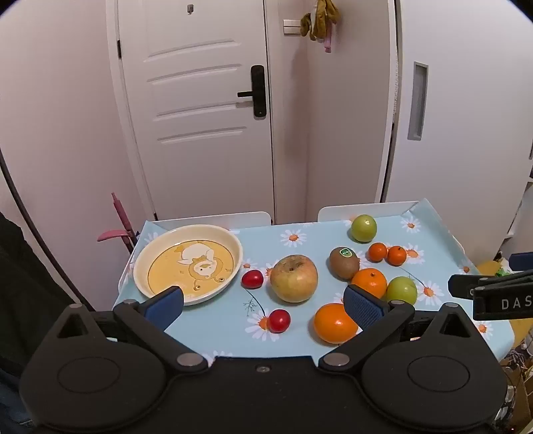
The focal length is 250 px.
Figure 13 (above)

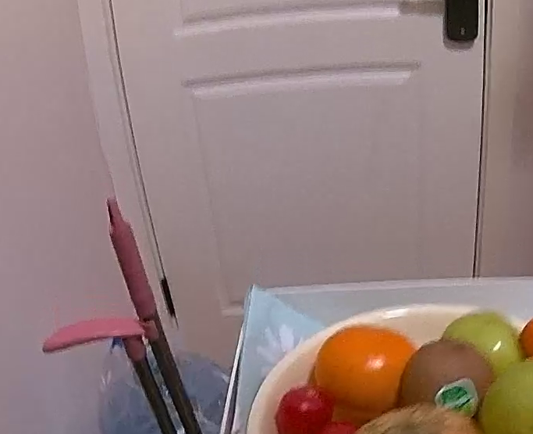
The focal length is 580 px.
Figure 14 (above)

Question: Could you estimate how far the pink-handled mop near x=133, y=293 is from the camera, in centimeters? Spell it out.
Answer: Fifty-two centimetres

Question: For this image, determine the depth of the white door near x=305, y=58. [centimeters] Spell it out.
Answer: One hundred eighteen centimetres

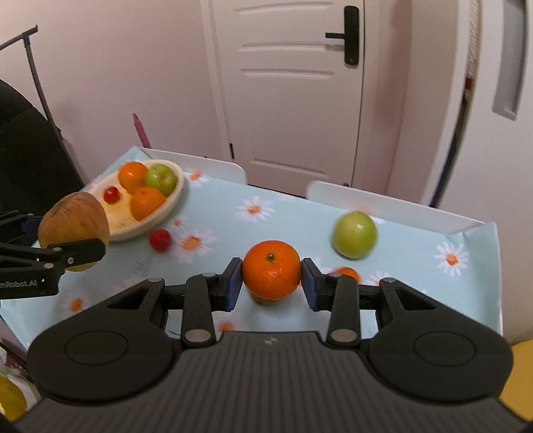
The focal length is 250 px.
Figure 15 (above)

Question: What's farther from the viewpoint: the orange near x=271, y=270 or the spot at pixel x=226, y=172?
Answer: The spot at pixel x=226, y=172

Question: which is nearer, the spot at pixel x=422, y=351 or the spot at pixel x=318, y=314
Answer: The spot at pixel x=422, y=351

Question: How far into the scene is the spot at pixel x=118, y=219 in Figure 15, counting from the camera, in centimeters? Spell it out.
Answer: Thirty-six centimetres

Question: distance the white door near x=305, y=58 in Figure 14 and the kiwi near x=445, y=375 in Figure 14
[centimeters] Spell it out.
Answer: One hundred centimetres

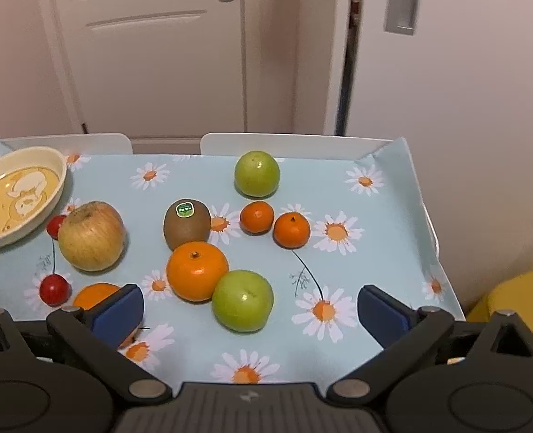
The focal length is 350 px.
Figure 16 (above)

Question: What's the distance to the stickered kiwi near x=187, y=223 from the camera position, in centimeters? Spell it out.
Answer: Thirty-four centimetres

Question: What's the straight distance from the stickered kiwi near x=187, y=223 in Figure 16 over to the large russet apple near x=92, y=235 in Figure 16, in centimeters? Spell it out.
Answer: Ten centimetres

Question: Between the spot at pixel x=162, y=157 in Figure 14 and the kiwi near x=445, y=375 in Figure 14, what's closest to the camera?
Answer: The kiwi near x=445, y=375 in Figure 14

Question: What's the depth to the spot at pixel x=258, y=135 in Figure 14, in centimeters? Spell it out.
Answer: One hundred twenty-six centimetres

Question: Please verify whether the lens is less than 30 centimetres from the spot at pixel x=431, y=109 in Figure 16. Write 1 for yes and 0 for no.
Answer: 0

